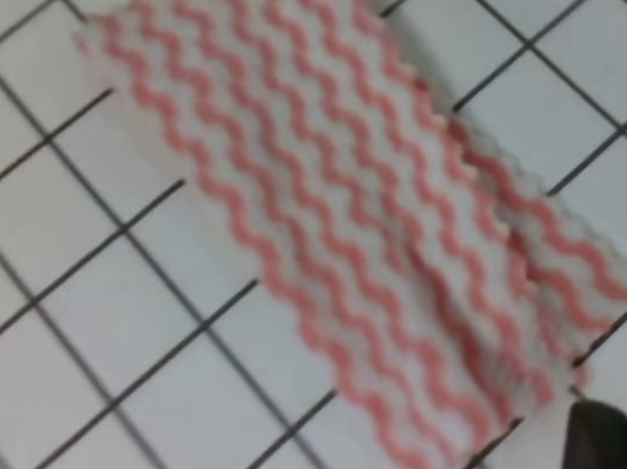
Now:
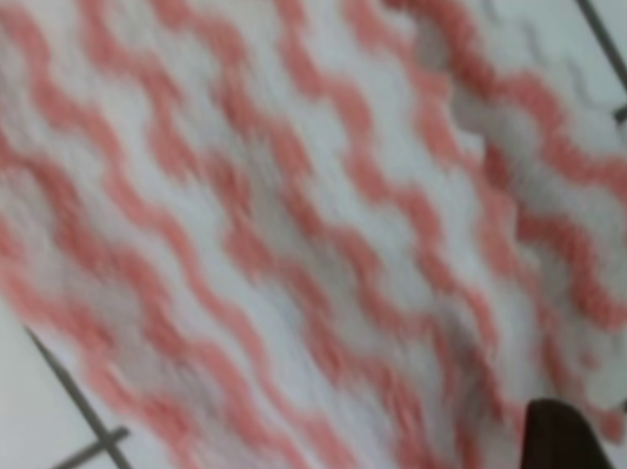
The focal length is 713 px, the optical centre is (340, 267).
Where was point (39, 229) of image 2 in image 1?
[328, 248]
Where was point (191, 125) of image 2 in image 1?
[398, 182]
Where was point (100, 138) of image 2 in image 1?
[353, 197]
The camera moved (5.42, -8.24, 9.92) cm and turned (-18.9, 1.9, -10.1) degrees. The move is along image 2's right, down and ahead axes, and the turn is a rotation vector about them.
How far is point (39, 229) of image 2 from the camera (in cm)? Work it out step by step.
Match in image 1: (328, 248)
Lens distortion: small
Without the rotation = (328, 248) rotated by (18.9, -1.9, 10.1) degrees = (328, -2)
Disparity in x = 328 − 39 = 289 px
Pixels from centre = 328 − 340 = -12 px
Depth = (focal length × move right − pixels from centre × move ahead) / disparity = (713 × 5.42 − (-12) × 9.92) / 289 = (3864.46 − (-119.04)) / 289 = 3983.5 / 289 = 13.8 cm
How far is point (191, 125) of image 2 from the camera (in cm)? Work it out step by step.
Match in image 1: (398, 182)
Lens distortion: small
Without the rotation = (398, 182) rotated by (18.9, -1.9, 10.1) degrees = (416, -63)
Disparity in x = 416 − 191 = 225 px
Pixels from centre = 416 − 340 = 76 px
Depth = (focal length × move right − pixels from centre × move ahead) / disparity = (713 × 5.42 − 76 × 9.92) / 225 = (3864.46 − 753.92) / 225 = 3110.54 / 225 = 13.8 cm
